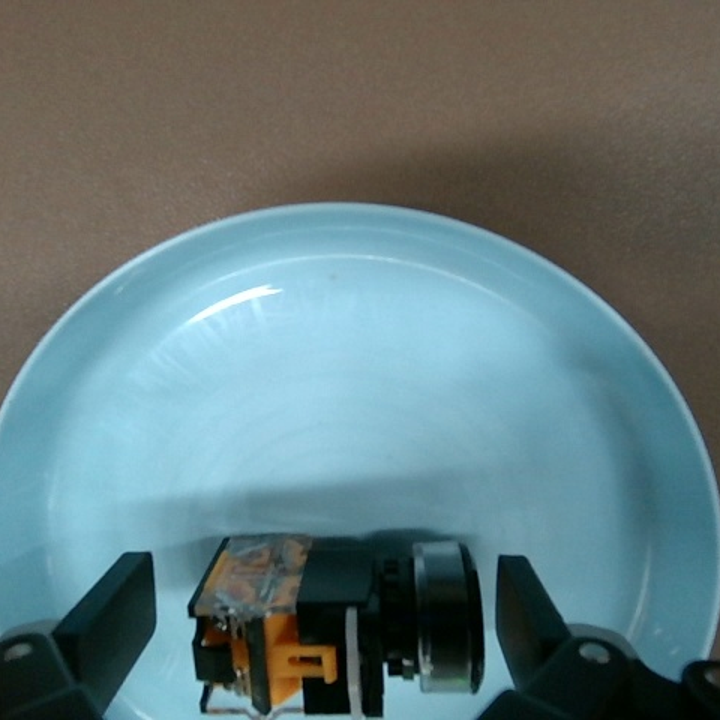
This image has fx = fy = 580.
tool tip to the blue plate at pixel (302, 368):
6.4 cm
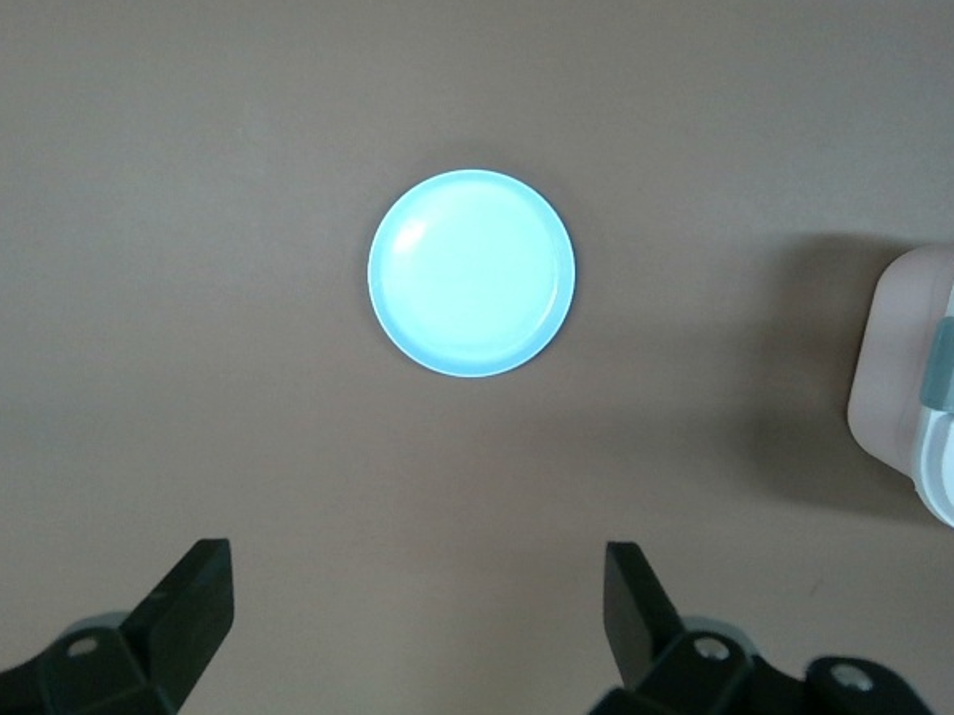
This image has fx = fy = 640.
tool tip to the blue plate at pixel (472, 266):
43.6 cm
